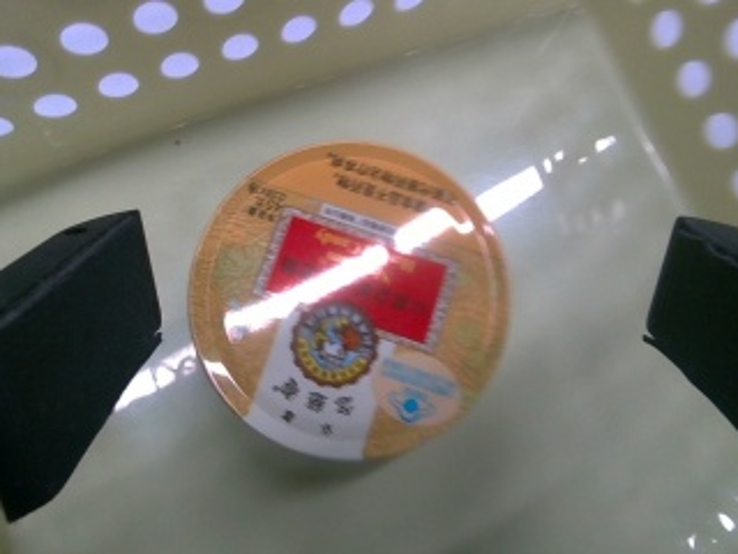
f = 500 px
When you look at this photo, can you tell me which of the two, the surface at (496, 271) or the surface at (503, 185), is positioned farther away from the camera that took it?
The surface at (503, 185) is farther.
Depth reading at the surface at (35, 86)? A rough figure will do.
Roughly 11 centimeters from the viewpoint.
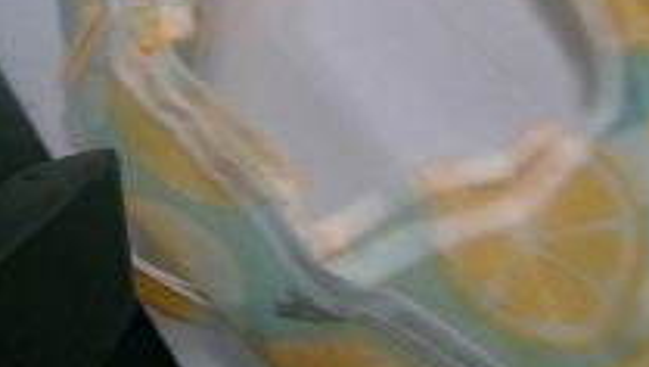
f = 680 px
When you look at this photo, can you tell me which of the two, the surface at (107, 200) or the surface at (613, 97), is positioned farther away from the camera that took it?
The surface at (613, 97) is farther.
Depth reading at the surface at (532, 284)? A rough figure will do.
Roughly 13 centimeters from the viewpoint.
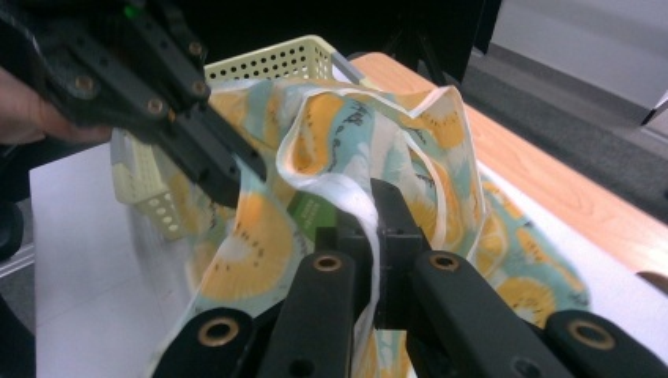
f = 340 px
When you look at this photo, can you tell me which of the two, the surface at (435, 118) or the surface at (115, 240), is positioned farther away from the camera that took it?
The surface at (115, 240) is farther.
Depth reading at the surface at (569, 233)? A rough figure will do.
Roughly 35 centimeters from the viewpoint.
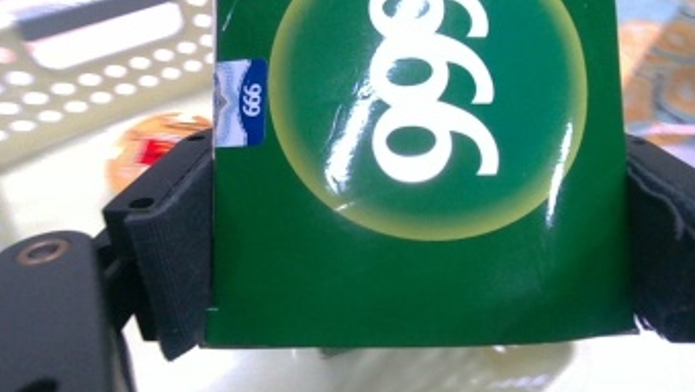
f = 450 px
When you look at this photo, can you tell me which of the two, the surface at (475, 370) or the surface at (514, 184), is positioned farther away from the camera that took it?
The surface at (475, 370) is farther.
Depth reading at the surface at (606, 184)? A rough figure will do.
Roughly 6 centimeters from the viewpoint.
